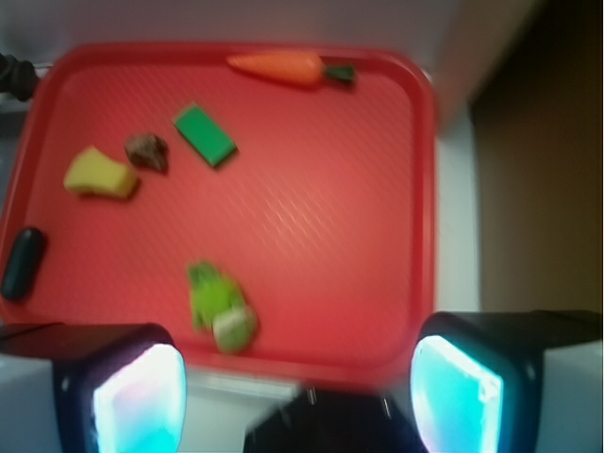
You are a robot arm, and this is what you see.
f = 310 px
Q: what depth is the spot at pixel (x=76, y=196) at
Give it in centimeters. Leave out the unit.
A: 30.1
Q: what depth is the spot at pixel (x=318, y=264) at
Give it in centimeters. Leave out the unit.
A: 27.7
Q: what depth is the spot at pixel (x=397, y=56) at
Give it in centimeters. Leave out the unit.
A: 29.1
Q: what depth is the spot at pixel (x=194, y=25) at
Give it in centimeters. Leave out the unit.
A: 29.5
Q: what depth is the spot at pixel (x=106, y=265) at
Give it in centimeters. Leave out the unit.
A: 28.8
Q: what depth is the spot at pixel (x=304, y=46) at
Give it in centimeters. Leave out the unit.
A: 29.7
